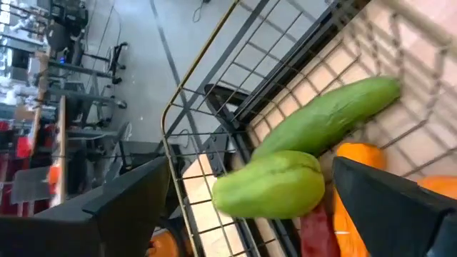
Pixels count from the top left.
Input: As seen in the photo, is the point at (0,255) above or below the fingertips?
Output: below
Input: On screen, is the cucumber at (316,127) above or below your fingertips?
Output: above
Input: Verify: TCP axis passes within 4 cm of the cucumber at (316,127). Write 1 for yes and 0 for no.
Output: 0
